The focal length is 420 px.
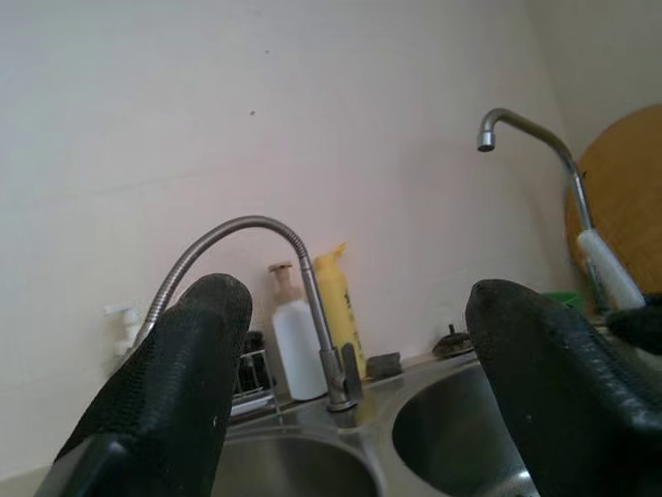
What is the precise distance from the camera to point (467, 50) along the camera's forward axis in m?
0.81

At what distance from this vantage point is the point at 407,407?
1.565ft

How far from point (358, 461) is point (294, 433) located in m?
0.11

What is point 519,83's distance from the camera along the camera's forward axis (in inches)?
32.41

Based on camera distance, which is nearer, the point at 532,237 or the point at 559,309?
the point at 559,309

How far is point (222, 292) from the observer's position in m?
0.09

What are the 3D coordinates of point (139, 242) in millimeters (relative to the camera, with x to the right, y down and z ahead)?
(-266, -6, 572)

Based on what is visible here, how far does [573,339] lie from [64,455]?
0.247ft

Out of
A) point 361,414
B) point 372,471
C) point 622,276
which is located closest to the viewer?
point 622,276

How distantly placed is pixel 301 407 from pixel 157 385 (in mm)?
508

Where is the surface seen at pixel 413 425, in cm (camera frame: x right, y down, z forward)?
(8.6, 19.4, 45.9)

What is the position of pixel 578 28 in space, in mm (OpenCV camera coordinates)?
(455, -408, 782)

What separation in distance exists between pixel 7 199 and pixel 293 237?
1.243 ft

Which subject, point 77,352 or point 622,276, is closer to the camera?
point 622,276

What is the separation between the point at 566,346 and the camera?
0.07 m

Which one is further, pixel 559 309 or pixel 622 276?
pixel 622 276

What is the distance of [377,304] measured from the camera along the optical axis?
64.5 centimetres

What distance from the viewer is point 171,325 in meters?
0.07

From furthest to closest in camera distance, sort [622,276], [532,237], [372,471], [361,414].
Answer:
[532,237] > [361,414] > [372,471] > [622,276]

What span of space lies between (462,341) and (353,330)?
0.17 meters

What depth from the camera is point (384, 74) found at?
30.50 inches

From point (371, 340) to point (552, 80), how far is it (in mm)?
635

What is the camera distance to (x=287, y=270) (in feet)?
1.91
